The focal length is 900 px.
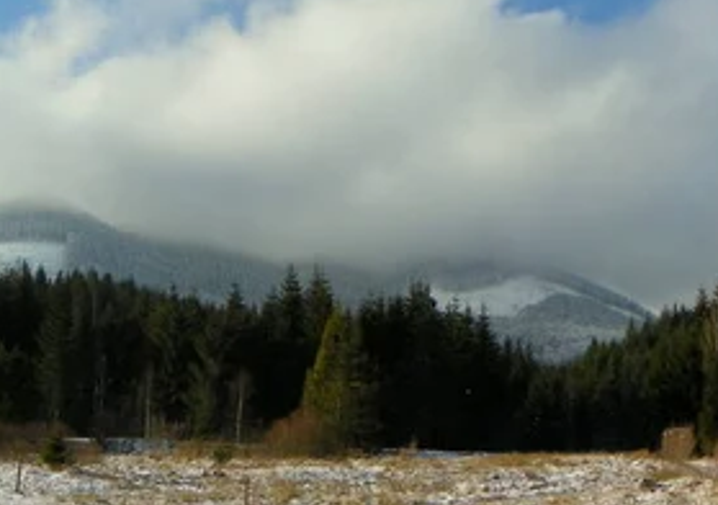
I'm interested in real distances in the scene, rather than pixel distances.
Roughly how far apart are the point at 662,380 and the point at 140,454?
47305mm

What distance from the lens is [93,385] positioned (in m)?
66.3

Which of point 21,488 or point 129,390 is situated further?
point 129,390

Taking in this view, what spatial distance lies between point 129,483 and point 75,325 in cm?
3840

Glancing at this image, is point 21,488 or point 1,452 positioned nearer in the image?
point 21,488

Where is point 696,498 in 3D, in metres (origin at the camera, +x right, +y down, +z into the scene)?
(7.45, 5.46, 19.62)

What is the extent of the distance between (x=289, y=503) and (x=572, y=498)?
7.12 m

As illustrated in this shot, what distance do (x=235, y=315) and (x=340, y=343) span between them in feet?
40.8

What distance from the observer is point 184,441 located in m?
47.7

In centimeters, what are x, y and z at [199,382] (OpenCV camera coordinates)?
(-1021, 836, 5646)

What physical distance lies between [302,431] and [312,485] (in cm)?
1923

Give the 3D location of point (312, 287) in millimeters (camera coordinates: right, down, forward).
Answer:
(-3819, 2961, 73063)

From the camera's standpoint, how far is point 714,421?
61.4 meters

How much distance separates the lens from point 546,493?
24059mm

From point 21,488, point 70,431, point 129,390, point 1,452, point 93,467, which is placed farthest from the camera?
point 129,390

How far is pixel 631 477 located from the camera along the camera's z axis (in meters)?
25.3

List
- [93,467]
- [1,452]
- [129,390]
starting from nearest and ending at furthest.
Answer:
1. [93,467]
2. [1,452]
3. [129,390]

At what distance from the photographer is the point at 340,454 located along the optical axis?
43909 mm

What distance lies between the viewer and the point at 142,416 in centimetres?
6414

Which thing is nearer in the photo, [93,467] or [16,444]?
[93,467]

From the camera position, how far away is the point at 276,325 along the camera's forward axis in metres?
68.6

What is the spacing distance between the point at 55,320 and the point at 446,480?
41.7 meters

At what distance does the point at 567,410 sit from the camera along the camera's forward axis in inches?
2993
